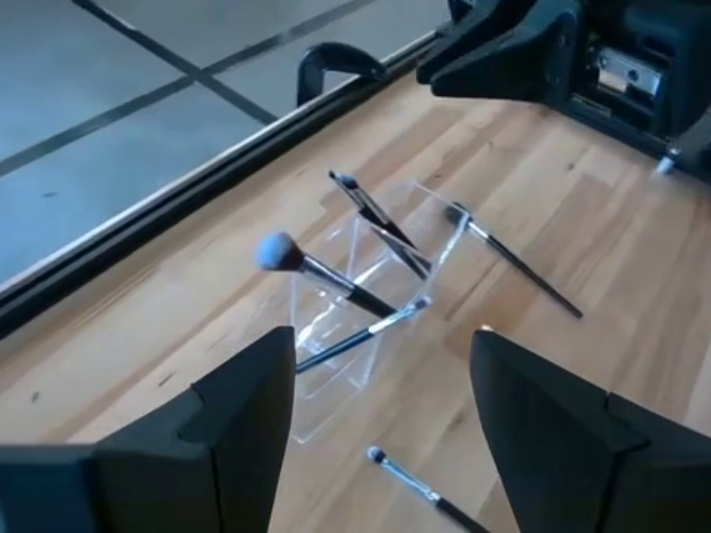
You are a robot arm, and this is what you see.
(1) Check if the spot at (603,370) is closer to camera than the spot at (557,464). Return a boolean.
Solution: false
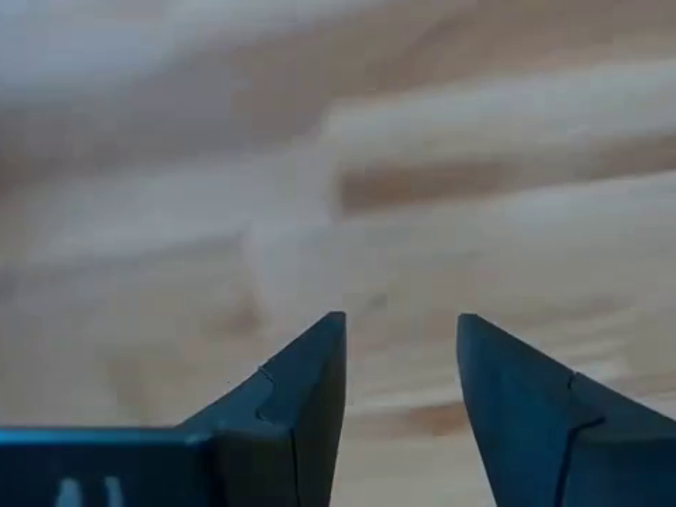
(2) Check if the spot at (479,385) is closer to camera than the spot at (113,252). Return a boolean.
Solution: true
